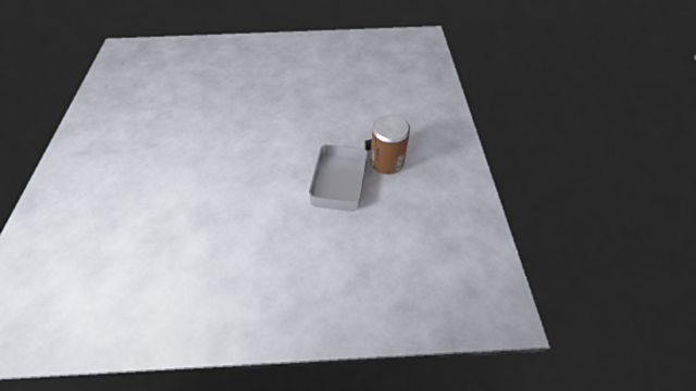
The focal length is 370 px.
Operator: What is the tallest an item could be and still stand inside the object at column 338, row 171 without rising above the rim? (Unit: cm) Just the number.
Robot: 3.3
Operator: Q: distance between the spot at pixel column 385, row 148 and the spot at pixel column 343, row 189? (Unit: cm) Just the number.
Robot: 12.5
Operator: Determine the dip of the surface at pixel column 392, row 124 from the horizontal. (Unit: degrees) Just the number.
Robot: 0
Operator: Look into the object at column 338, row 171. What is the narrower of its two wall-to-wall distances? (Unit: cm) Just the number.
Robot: 9.4
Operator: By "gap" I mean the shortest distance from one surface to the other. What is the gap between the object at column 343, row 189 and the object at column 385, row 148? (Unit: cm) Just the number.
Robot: 0.9
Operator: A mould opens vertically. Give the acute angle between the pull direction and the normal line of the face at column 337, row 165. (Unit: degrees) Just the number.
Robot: 0
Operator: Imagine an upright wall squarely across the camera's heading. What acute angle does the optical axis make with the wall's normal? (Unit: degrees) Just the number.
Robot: 56
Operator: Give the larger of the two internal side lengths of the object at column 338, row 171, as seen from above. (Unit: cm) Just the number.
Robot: 13.3
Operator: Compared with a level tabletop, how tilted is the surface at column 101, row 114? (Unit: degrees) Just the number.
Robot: 0
